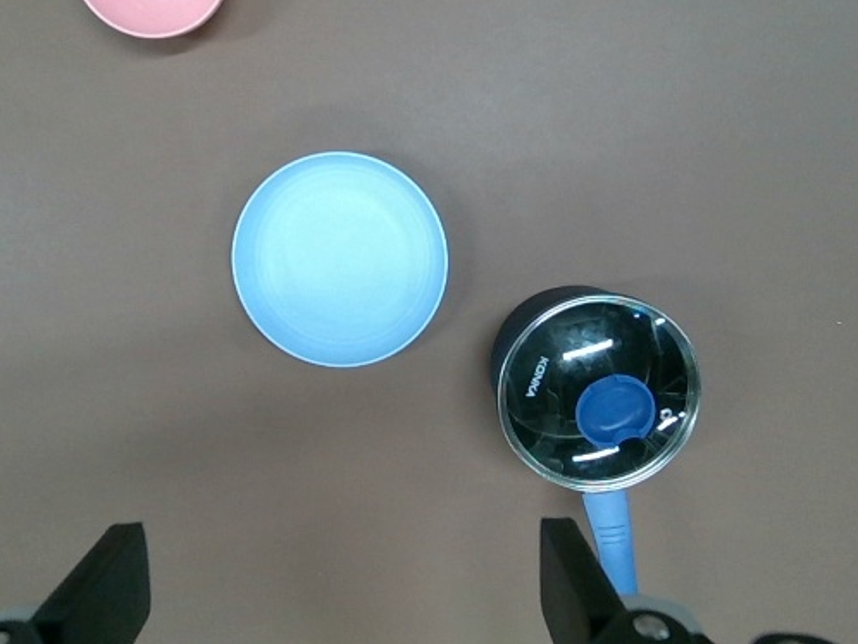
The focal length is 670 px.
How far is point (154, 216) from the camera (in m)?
0.64
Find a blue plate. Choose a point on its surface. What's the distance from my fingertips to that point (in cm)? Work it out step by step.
Where the fingertips would meet: at (344, 532), depth ≈ 16.4 cm
Blue plate: at (341, 259), depth ≈ 64.5 cm
Forward = object depth − fingertip depth = 64.5 − 16.4 = 48.1 cm
Right of the fingertips ≈ -3.4 cm
Down from the fingertips ≈ -9.0 cm
Straight-line distance = √(forward² + right² + down²) = √(48.1² + (-3.4)² + (-9.0)²) = 49.1 cm
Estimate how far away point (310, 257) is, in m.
0.65
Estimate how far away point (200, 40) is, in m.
0.61
